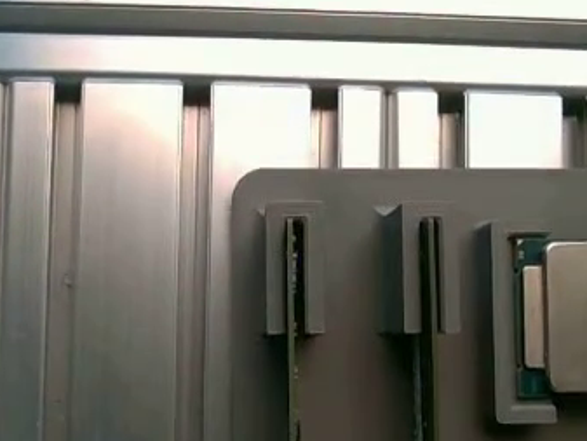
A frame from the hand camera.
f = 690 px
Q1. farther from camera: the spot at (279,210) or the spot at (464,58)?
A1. The spot at (464,58).

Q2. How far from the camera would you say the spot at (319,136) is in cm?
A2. Around 22.4 cm.

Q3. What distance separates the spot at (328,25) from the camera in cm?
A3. Around 22.8 cm.

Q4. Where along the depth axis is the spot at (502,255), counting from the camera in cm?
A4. Around 20.0 cm.

